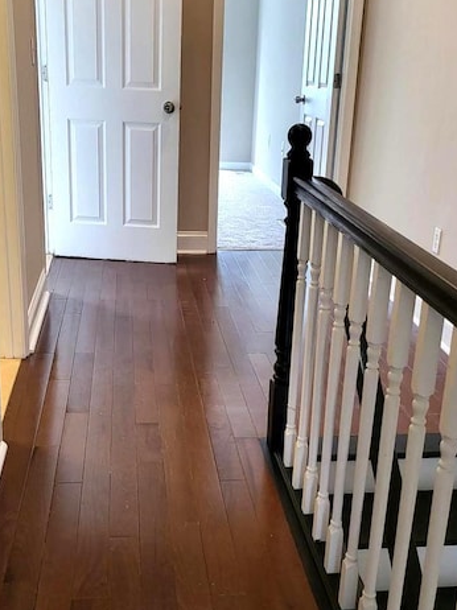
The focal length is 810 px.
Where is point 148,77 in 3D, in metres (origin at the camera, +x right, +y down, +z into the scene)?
(-0.46, -1.30, 4.69)

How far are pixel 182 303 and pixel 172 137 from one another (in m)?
1.09

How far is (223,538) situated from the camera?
7.29 feet

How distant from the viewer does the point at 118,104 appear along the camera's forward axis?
4.73 m

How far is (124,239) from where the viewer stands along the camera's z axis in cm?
496

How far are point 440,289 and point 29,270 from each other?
8.79ft

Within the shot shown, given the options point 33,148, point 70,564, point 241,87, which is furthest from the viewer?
point 241,87

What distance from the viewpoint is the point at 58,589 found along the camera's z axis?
77.8 inches

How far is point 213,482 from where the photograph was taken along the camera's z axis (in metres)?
2.50

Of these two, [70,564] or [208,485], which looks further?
[208,485]

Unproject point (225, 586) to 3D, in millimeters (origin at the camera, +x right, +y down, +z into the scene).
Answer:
(-9, 712, 2022)

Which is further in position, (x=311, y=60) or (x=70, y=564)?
(x=311, y=60)

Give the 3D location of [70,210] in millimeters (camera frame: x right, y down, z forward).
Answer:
(-955, -569, 4915)

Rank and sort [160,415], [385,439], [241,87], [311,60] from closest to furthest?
[385,439], [160,415], [311,60], [241,87]

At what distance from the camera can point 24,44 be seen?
139 inches

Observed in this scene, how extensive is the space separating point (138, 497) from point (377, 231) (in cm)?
124

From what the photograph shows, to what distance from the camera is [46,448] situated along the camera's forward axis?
2662 millimetres

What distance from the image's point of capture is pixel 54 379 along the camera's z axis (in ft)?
10.5

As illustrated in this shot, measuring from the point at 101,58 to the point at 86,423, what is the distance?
8.51 feet

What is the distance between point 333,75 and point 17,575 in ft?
12.6

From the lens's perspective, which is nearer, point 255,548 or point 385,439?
point 385,439

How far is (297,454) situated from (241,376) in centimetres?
99

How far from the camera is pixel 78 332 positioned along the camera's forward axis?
375 centimetres
